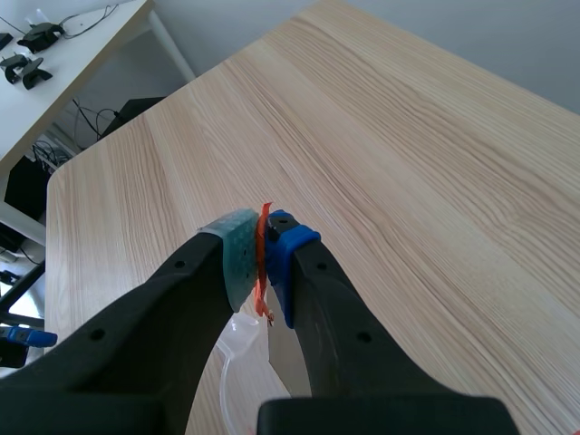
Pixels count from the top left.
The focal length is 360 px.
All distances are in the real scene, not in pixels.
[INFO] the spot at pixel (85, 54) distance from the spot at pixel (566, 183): 1.011 m
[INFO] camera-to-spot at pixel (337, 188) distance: 0.389 m
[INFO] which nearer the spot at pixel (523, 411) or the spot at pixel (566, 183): The spot at pixel (523, 411)
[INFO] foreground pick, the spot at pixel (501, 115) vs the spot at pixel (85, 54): The spot at pixel (501, 115)
